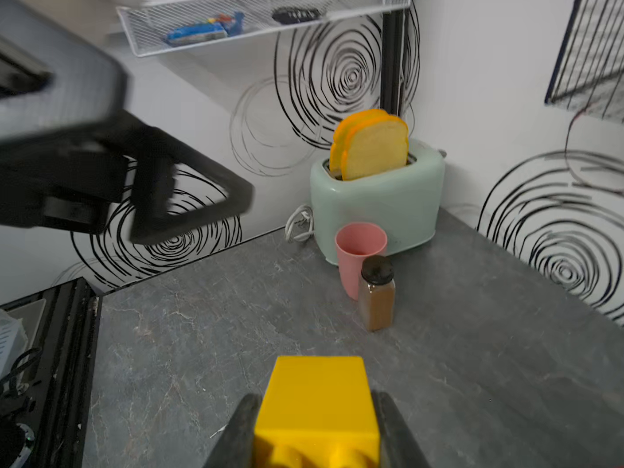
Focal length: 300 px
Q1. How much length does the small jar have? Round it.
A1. 11 centimeters.

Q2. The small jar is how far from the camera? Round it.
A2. 40 centimeters.

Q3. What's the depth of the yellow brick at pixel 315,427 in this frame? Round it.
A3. 8 centimeters.

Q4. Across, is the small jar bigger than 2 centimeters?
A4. Yep.

